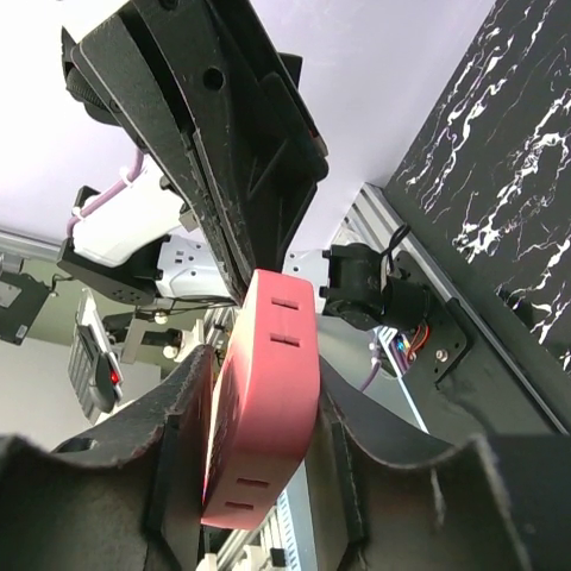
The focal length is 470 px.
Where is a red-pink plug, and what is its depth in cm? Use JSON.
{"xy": [264, 421], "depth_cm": 9.9}
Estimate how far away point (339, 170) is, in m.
0.80
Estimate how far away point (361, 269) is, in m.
0.52
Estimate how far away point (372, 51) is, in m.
0.69
